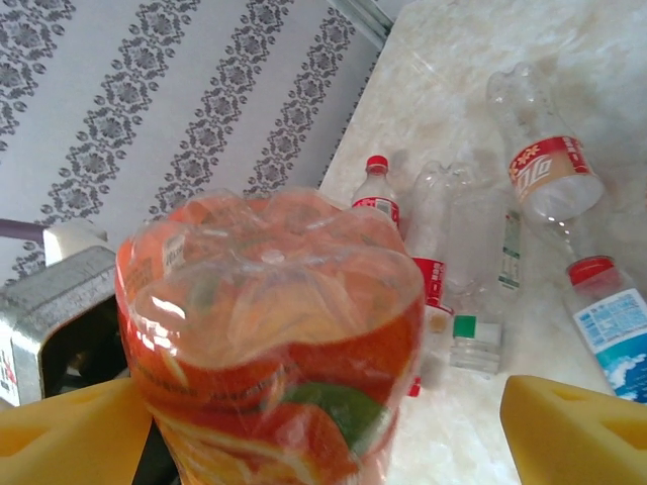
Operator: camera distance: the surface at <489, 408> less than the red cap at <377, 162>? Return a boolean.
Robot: true
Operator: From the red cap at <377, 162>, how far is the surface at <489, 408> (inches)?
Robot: 13.1
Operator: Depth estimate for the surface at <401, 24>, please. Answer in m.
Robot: 0.713
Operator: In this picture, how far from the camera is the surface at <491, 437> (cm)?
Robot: 33.4
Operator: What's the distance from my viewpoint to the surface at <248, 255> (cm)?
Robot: 8.5
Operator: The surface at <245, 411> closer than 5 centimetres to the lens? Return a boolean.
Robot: false
